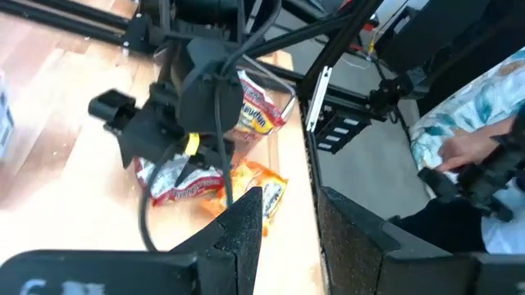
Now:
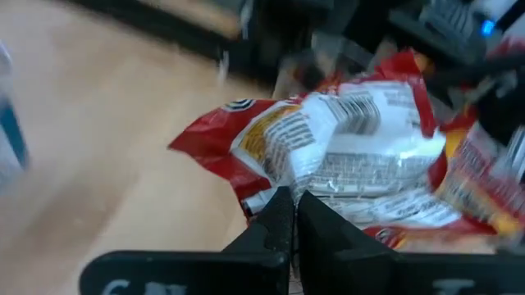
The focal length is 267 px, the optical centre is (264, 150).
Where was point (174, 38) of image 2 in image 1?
[83, 32]
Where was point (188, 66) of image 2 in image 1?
[98, 53]
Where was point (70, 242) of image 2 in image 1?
[55, 163]
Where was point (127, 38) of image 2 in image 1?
[45, 35]
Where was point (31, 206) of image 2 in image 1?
[26, 150]
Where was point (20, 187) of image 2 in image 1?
[16, 141]
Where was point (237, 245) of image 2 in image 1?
on the gripper
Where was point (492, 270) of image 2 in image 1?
on the gripper
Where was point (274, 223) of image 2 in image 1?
on the gripper
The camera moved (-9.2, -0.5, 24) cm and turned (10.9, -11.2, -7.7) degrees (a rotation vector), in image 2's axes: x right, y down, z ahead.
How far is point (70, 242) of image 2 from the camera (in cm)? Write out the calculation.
Same point in image 1: (55, 163)
Lens distortion: small
Without the rotation = (55, 163) rotated by (-10.9, 11.2, 7.7) degrees = (123, 188)
Shift in y = 188 - 242 = -54 px
Pixels from centre = 188 - 150 = 38 px
Depth = (focal length * move down - pixels from centre * move ahead) / shift = (267 * (-0.5) - 38 * 24) / (-54) = (-133.5 - 912) / (-54) = -1045.5 / (-54) = 19.4 cm
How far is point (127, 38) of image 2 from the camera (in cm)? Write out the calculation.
Same point in image 1: (45, 35)
Lens distortion: small
Without the rotation = (45, 35) rotated by (-10.9, 11.2, 7.7) degrees = (142, 81)
Shift in y = 81 - 38 = 43 px
Pixels from centre = 81 - 150 = -69 px
Depth = (focal length * move down - pixels from centre * move ahead) / shift = (267 * (-0.5) - (-69) * 24) / 43 = (-133.5 - (-1656)) / 43 = 1522.5 / 43 = 35.4 cm
